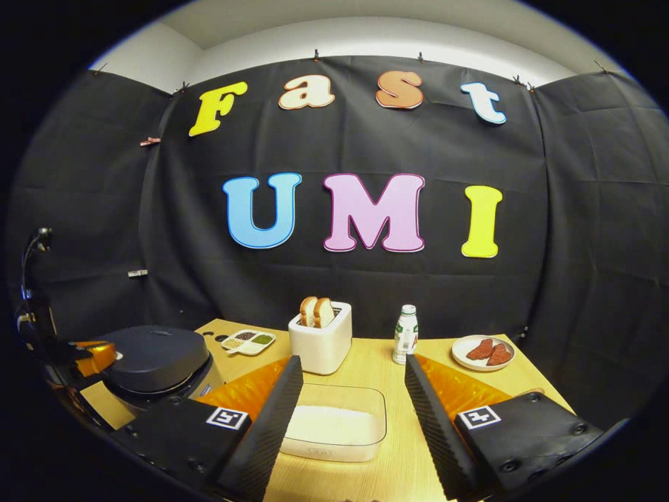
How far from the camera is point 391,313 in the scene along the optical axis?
889 mm

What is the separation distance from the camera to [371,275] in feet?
2.896

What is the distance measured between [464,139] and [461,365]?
0.963m

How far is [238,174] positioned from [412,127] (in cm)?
72.8

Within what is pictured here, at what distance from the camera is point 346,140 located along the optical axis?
2.756 feet

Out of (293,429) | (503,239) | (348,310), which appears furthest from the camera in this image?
(503,239)

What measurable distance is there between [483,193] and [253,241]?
937 millimetres

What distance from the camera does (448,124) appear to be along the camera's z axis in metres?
0.802

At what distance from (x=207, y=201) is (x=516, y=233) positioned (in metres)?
1.313

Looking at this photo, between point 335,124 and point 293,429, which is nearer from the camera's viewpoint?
point 293,429

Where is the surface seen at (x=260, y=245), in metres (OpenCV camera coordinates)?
(-0.284, -0.023, 0.892)

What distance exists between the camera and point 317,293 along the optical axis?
0.907m

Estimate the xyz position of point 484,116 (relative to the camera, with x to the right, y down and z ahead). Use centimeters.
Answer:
(67.4, -71.5, 77.8)

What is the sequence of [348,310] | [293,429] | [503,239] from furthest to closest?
[503,239], [348,310], [293,429]

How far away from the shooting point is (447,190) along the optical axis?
0.828 metres

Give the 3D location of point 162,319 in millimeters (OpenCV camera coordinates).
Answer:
(-821, 355, 871)

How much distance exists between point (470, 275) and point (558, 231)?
1.683 ft

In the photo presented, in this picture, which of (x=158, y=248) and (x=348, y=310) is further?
(x=158, y=248)

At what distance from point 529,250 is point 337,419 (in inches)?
40.72

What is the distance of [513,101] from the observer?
28.89 inches

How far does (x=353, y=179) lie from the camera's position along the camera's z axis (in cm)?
85.3

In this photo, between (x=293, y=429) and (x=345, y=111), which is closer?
(x=293, y=429)

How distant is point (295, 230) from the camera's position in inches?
34.93
